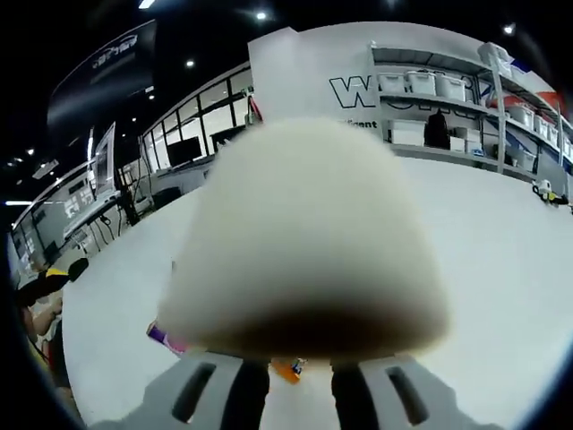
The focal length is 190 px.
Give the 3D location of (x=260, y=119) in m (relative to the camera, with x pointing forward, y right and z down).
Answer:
(2.246, -0.498, -1.456)

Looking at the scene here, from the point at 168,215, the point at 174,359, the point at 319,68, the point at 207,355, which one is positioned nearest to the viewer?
the point at 207,355

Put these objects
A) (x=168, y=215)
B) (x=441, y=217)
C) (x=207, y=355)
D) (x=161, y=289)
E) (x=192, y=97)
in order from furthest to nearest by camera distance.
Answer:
1. (x=192, y=97)
2. (x=168, y=215)
3. (x=441, y=217)
4. (x=161, y=289)
5. (x=207, y=355)

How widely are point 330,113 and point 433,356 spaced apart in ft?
8.643

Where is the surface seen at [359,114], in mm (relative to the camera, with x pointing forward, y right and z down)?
(2020, 807, -1441)

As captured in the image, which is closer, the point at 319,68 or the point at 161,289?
the point at 161,289

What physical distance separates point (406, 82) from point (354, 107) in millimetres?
854

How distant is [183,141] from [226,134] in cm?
91.7

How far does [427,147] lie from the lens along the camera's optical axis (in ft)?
4.758

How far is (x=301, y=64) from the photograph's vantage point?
1.815m

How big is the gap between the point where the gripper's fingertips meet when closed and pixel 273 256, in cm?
8.9

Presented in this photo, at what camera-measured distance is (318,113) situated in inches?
86.93

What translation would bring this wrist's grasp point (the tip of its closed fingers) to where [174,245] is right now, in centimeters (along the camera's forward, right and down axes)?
(17.7, -24.5, -2.0)

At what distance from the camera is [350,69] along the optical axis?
1.732 metres

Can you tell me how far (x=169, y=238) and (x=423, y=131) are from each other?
7.314 ft

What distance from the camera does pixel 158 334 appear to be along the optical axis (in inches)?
5.19

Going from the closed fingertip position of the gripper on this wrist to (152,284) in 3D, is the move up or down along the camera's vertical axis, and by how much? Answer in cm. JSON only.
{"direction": "down", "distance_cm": 3.0}

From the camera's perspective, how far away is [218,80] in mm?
2724

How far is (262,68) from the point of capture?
1.909 m

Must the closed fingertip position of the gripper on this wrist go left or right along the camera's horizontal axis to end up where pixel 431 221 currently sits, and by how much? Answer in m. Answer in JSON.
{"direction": "right", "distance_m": 0.215}

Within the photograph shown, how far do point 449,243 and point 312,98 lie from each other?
258.2cm

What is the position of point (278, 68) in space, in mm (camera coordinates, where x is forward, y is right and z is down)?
(1866, -238, -2118)

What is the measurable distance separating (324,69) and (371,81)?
639 millimetres

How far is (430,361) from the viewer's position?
89 millimetres

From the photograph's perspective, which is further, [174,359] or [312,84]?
[312,84]

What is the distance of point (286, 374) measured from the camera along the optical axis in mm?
102

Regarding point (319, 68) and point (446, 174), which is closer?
point (446, 174)
